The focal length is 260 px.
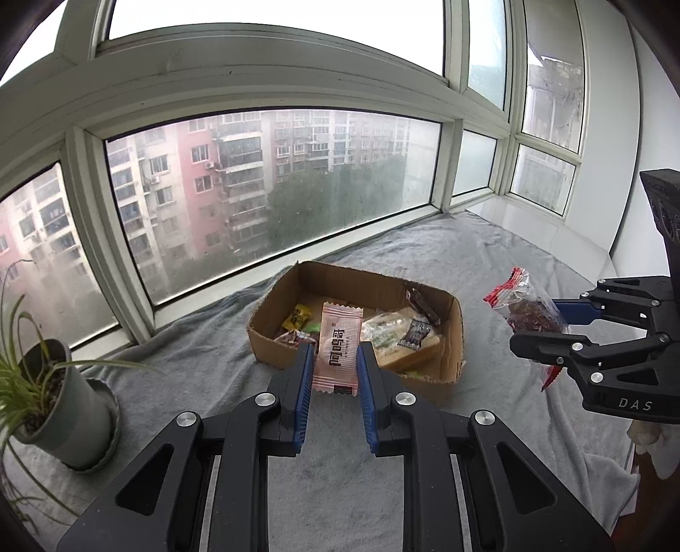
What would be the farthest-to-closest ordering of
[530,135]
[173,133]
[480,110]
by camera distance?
[530,135], [480,110], [173,133]

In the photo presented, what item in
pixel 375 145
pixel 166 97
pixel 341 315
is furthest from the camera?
pixel 375 145

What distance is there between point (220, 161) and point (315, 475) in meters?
0.424

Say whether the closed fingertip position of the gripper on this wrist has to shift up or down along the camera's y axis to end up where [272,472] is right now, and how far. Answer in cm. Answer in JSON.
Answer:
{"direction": "down", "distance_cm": 15.8}

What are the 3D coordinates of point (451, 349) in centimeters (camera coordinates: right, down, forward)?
(15.0, 8.6, 30.6)

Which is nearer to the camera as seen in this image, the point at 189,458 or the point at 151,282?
the point at 189,458

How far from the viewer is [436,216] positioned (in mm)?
776

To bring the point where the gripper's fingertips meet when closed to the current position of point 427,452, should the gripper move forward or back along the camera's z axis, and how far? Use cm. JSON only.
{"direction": "back", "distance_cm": 8.0}

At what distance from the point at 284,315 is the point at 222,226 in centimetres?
17.8

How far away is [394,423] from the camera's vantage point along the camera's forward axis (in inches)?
2.62

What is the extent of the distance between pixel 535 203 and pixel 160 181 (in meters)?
1.571

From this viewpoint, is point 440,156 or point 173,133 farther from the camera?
point 440,156

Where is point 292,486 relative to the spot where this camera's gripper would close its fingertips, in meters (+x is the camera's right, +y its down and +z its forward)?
(-0.042, 0.166, 0.067)

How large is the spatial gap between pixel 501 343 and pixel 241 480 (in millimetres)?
427

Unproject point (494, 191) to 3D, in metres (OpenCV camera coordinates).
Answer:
(0.867, -0.497, 1.172)

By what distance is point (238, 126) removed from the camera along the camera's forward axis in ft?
1.060

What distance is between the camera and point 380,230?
626mm

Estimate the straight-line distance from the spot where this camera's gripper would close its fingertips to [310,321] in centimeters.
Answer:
25.9

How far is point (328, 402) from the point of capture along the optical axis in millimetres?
282

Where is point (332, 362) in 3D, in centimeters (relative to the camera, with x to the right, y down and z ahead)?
(-0.1, 3.7, 11.6)

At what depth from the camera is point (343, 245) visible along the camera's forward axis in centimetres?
56.0

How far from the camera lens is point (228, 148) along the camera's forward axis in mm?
333

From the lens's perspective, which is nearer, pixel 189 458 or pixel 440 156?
pixel 189 458

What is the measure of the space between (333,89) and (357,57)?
7.6 centimetres

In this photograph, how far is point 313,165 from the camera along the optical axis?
1.492 ft

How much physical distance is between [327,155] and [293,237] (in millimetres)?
175

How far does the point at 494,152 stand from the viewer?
105.5 cm
